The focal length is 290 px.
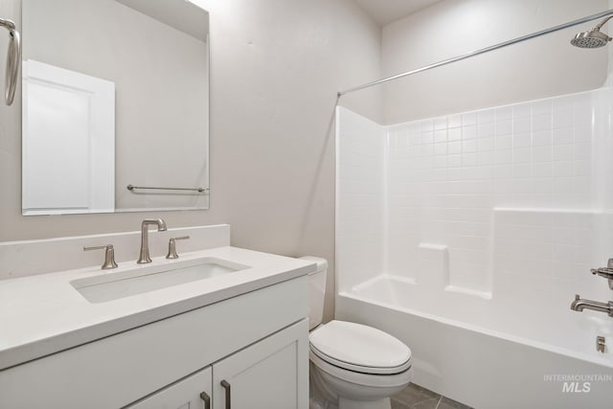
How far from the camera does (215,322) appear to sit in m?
0.72

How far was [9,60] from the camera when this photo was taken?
0.67 m

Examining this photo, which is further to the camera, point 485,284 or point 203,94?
point 485,284

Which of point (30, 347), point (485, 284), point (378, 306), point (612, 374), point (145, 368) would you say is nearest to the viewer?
point (30, 347)

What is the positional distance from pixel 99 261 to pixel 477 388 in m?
1.77

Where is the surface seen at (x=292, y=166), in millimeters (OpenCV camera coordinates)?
(-81, -224, 1692)

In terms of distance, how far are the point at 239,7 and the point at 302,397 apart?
168 centimetres

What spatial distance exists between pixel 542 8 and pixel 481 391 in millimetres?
2470

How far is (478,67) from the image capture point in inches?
87.7

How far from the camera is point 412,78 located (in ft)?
8.30

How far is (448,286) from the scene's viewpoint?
2.23m

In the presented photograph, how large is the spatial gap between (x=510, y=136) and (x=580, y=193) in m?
0.54

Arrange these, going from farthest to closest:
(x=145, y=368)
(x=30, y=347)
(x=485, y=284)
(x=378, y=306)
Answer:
1. (x=485, y=284)
2. (x=378, y=306)
3. (x=145, y=368)
4. (x=30, y=347)

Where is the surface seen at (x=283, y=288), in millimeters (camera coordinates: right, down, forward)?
(-73, 261, 896)

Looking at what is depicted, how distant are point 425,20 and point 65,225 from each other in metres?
2.83

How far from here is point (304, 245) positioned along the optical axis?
1785 millimetres

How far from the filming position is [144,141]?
1.10 meters

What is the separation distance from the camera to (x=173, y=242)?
3.49ft

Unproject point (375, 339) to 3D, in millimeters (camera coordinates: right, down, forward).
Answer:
(341, 663, 1421)

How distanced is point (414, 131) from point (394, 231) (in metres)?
0.87

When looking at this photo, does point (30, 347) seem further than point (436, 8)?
No

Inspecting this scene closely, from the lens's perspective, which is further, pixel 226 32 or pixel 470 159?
pixel 470 159

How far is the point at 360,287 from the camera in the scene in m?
2.18
